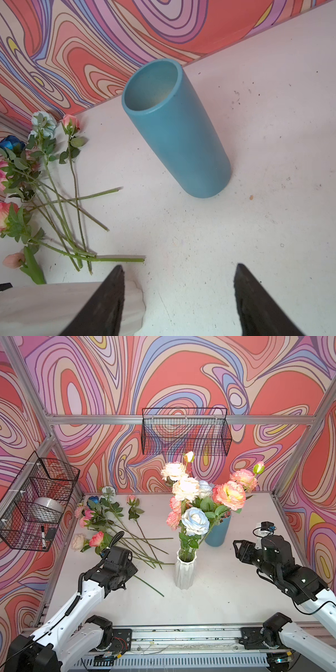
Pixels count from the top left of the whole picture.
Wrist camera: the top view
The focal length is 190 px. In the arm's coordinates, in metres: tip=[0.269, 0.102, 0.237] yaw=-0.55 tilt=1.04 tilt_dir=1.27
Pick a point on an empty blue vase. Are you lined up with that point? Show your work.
Empty blue vase: at (177, 131)
Going straight down, the gripper lands at: (239, 281)
Offset right in the image ~ -0.020 m
Offset up in the image ~ 0.128 m
Image right, in the arm's axes = (cos(yaw), sin(yaw)) = (cos(-0.55), sin(-0.55)) = (0.853, -0.523)
Image up, in the arm's axes = (-sin(yaw), cos(yaw)) = (0.523, 0.853)
Move = offset right * image right + offset up * image up = -0.020 * (0.853, -0.523) + 0.128 * (0.523, 0.853) = (0.050, 0.120) m
New position = tip + move = (0.269, 0.102) + (0.050, 0.120) = (0.319, 0.222) m
Length of the move = sqrt(0.050**2 + 0.120**2) = 0.130 m
Lined up (within 0.02 m)? 0.130 >= 0.02, so no
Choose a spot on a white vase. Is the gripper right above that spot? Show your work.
White vase: at (34, 308)
Going straight down, the gripper lands at: (239, 281)
Offset right in the image ~ -0.174 m
Offset up in the image ~ -0.024 m
Image right, in the arm's axes = (cos(yaw), sin(yaw)) = (cos(-0.55), sin(-0.55)) = (0.853, -0.523)
Image up, in the arm's axes = (-sin(yaw), cos(yaw)) = (0.523, 0.853)
Move = offset right * image right + offset up * image up = -0.174 * (0.853, -0.523) + (-0.024) * (0.523, 0.853) = (-0.161, 0.071) m
New position = tip + move = (0.269, 0.102) + (-0.161, 0.071) = (0.108, 0.173) m
Length of the move = sqrt((-0.161)**2 + 0.071**2) = 0.176 m
Lined up (within 0.02 m)? 0.176 >= 0.02, so no
